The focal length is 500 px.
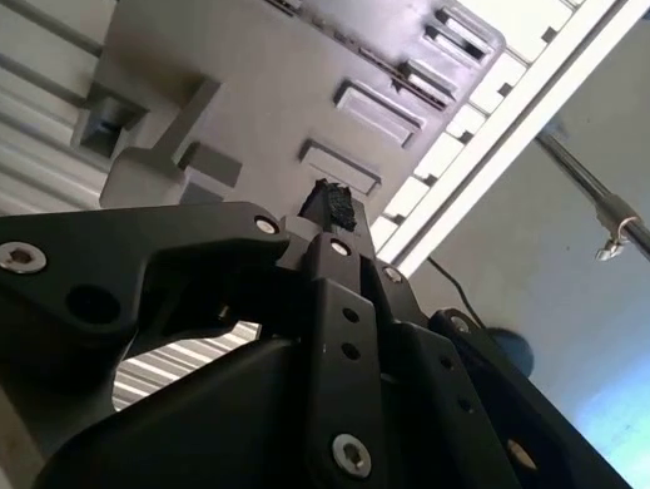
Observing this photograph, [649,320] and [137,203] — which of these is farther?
[649,320]

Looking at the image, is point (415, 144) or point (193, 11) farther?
point (415, 144)

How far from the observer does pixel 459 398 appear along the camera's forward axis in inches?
3.19

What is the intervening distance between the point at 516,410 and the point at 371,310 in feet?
0.108

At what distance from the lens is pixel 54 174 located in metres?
0.360

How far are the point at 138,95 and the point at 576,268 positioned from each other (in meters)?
1.376

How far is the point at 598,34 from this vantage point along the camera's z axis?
0.305m

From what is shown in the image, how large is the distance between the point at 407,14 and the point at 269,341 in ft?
0.865

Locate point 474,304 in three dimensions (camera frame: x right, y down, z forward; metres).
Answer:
(0.440, 0.175, 1.472)

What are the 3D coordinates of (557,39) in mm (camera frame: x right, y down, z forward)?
(146, -129, 307)

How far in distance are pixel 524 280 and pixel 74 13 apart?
136.1cm

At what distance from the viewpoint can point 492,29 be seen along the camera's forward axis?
295 millimetres

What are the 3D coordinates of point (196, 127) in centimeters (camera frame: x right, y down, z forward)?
(-7.0, -6.4, 26.6)

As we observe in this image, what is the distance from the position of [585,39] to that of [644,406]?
6.193 feet

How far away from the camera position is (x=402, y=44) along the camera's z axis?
0.301 meters

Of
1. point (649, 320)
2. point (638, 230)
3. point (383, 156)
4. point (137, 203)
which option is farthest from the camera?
point (649, 320)

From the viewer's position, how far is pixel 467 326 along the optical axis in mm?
113

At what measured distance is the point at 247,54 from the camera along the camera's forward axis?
1.002 feet

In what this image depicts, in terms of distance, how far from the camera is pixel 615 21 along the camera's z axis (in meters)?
0.300

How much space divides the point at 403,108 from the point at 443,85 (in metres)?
0.028

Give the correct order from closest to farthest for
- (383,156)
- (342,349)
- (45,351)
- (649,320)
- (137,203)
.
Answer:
(45,351)
(342,349)
(137,203)
(383,156)
(649,320)

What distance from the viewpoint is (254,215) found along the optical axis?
0.109 metres

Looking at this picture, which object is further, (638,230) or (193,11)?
(638,230)
